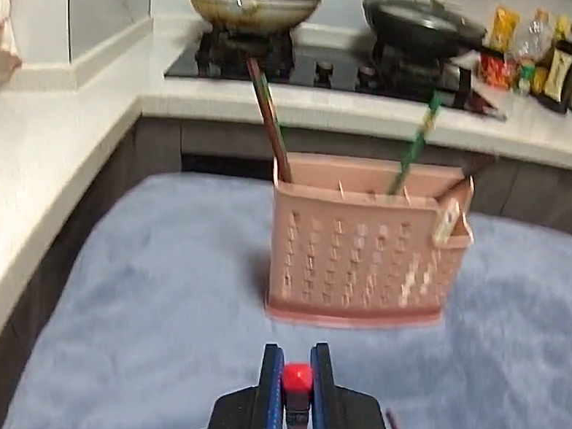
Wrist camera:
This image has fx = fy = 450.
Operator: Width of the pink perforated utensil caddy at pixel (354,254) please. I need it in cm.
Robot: About 17.8cm, judging by the image.
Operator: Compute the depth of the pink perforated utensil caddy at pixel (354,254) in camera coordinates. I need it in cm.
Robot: The pink perforated utensil caddy at pixel (354,254) sits about 38.9cm away.
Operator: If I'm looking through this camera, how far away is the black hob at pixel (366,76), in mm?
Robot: The black hob at pixel (366,76) sits about 915mm away.
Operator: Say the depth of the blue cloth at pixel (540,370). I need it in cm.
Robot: I'd say 39.2cm.
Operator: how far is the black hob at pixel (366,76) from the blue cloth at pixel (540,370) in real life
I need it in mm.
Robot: Best guess: 717mm.
